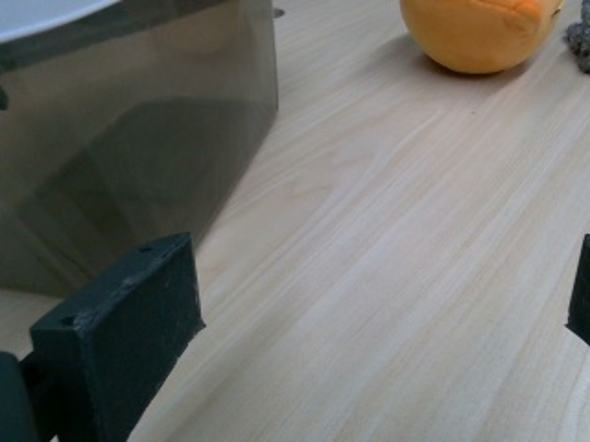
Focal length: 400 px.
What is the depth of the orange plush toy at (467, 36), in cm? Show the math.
Actual size ~ 10.1 cm
Opposite edges: (413, 36), (546, 36)
Size in pixels = 546 - 413 = 133 px
Depth = focal length * actual size / size in pixels = 400 * 10.1 / 133 = 30.4 cm
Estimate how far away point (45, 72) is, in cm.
10.8
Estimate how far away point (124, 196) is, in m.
0.147
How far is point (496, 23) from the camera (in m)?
0.282
